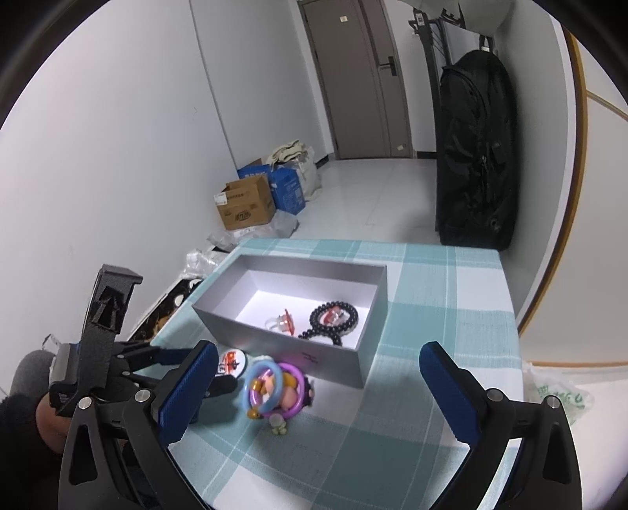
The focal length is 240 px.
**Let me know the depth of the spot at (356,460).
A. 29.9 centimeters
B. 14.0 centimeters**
B

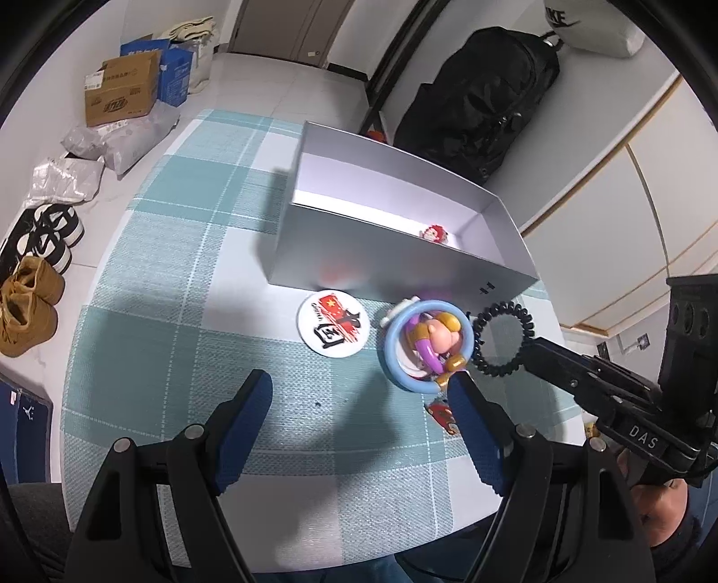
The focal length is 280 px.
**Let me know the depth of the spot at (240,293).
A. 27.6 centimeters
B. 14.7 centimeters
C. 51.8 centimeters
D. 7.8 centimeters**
B

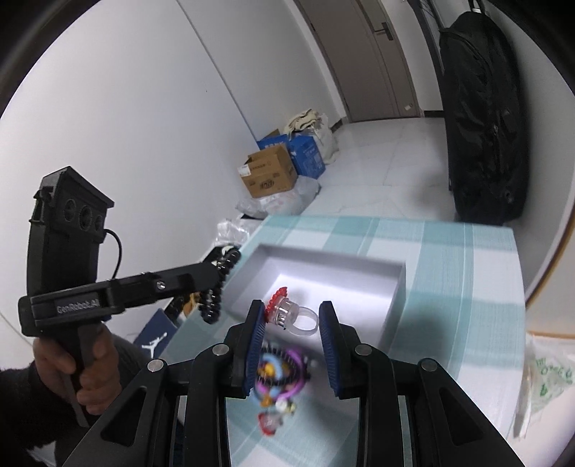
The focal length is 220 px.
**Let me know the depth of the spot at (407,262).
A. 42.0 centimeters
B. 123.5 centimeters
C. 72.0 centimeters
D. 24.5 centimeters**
D

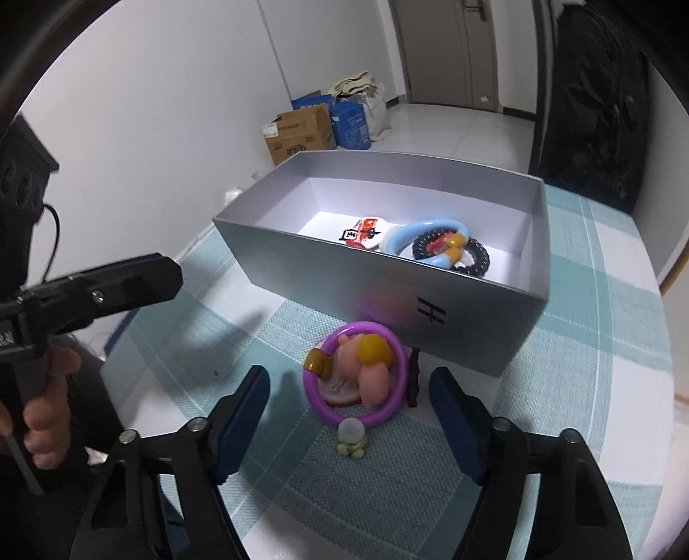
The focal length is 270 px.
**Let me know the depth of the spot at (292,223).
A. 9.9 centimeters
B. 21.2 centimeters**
B

